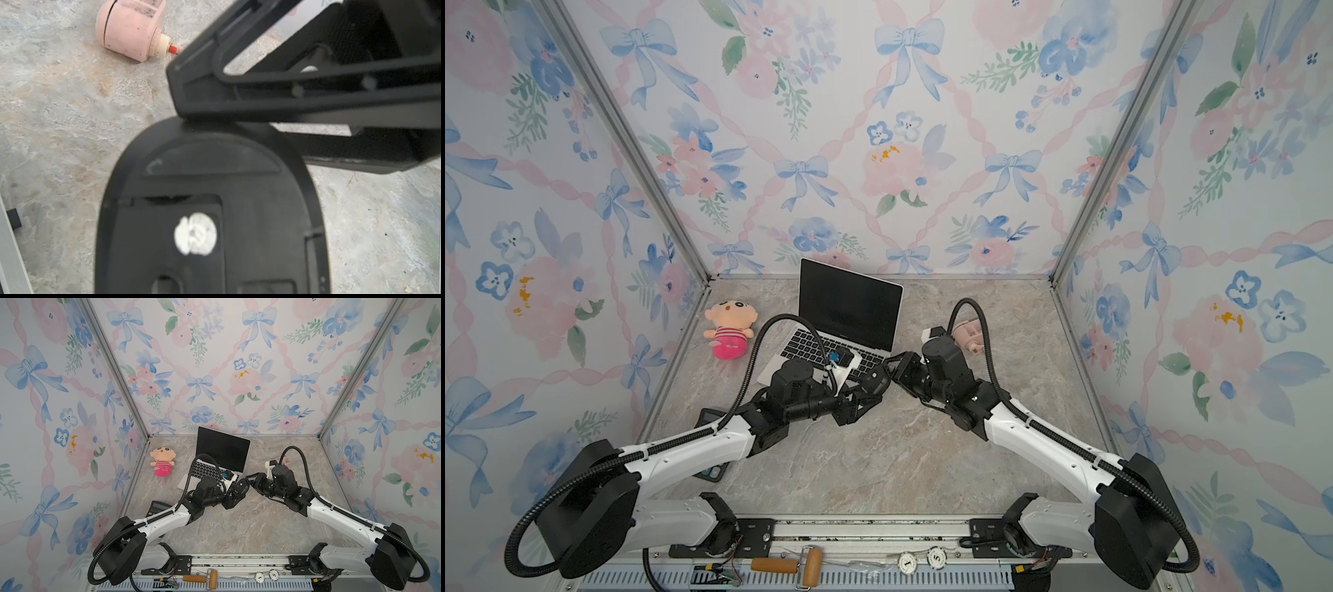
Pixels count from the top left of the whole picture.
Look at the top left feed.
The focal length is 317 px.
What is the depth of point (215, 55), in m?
0.091
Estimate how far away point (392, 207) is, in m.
0.405
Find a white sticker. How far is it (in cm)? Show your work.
Location: (194, 233)
Edge pixels: (174, 234), (217, 234)
Size in pixels = 217 - 174 = 43 px
Actual size ≈ 1.0 cm
Distance from the camera = focal length · actual size / size in pixels = 317 · 1.0 / 43 = 7.4 cm
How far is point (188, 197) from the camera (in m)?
0.077
